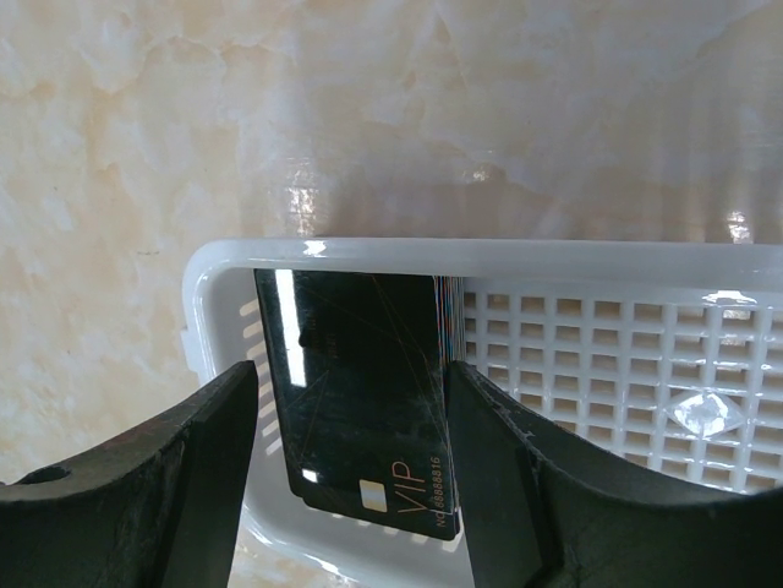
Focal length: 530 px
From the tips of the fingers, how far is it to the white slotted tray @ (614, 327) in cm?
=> 7.1
